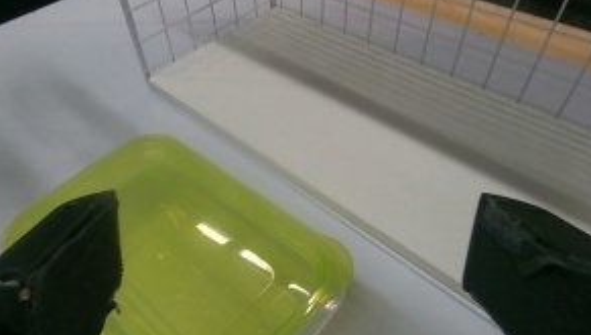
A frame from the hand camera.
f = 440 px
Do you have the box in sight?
yes

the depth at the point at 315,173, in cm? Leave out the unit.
28.5

